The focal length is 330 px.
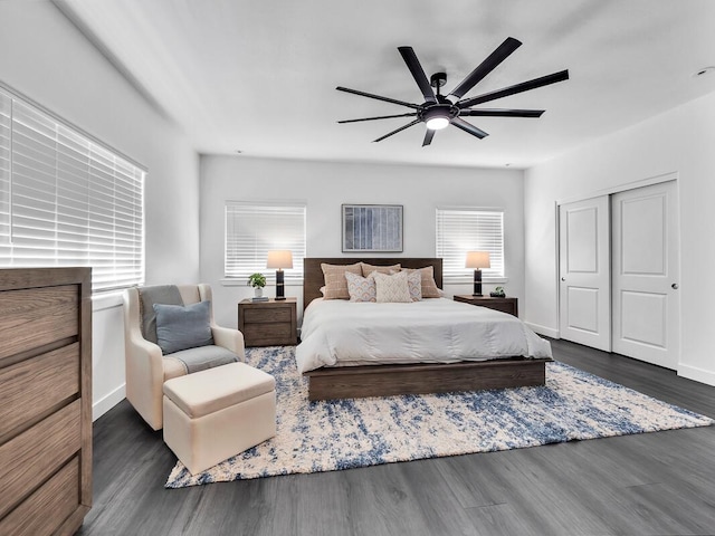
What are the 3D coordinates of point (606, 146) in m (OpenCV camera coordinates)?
(3.06, -1.49, 4.07)

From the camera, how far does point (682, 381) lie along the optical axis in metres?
3.11

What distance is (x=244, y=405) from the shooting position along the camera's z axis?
75.2 inches

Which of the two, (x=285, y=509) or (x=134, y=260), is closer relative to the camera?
(x=285, y=509)

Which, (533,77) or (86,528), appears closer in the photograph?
(86,528)

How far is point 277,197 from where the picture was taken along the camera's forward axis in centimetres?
488

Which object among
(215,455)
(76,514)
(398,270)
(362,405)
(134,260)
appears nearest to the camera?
(76,514)

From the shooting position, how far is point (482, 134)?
302 centimetres

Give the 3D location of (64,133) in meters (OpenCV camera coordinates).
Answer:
(-1.86, -0.85, 2.10)

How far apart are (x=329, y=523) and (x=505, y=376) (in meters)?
2.03

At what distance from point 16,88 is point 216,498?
2.30 meters

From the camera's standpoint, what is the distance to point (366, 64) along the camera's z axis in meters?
2.54

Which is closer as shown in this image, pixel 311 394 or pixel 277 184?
pixel 311 394

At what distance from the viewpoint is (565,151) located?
15.1 feet

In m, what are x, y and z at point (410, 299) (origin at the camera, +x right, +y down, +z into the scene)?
(0.65, 0.39, 4.05)

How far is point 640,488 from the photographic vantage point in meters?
1.65

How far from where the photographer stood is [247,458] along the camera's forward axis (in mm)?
1871

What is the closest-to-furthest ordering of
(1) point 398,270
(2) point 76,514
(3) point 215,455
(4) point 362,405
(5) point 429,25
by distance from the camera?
(2) point 76,514 → (3) point 215,455 → (5) point 429,25 → (4) point 362,405 → (1) point 398,270

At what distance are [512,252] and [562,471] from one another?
420 centimetres

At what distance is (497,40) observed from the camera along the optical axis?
2.28 meters

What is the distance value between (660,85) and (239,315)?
16.1 feet

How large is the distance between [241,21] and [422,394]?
2.98 meters

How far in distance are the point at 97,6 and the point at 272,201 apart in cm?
294
